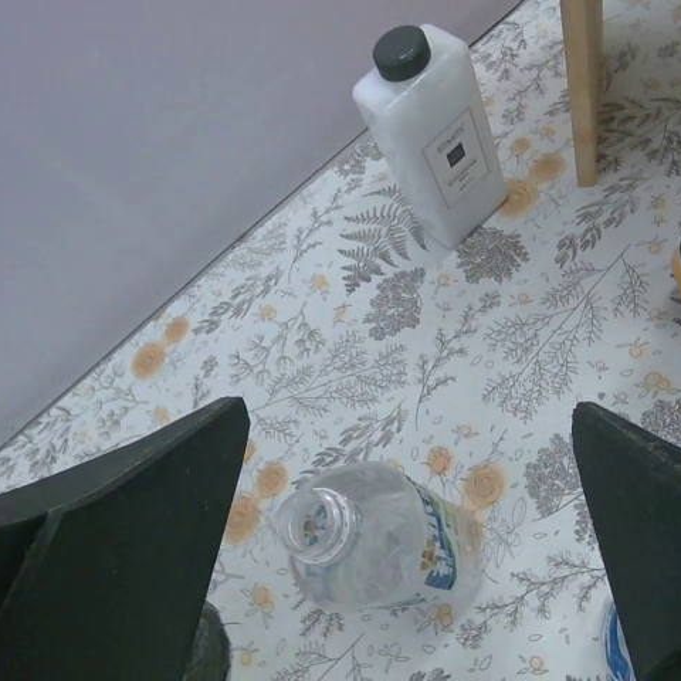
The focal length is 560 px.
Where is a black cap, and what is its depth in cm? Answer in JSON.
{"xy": [403, 50], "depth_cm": 34.3}
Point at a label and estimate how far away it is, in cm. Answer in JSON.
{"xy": [454, 155], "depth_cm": 40.9}
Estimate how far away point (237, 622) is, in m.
0.419
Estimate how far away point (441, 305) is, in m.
0.470
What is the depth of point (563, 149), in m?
0.495
